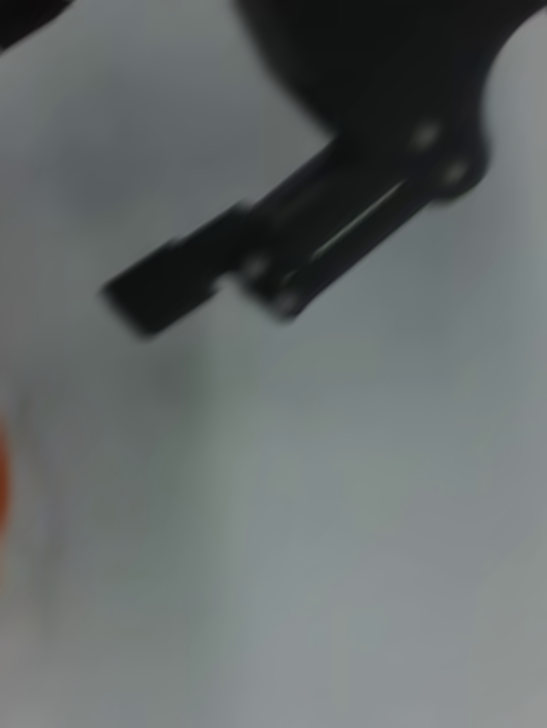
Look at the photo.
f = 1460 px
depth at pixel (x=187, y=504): 0.351 m.
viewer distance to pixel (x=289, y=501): 0.373 m.
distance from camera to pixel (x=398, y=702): 0.391 m.
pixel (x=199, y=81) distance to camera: 0.366 m.
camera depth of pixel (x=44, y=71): 0.336 m.
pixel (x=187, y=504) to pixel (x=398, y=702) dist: 0.086 m.
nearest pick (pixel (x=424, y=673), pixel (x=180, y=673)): Pixel (x=180, y=673).
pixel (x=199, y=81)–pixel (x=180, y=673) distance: 0.145 m.
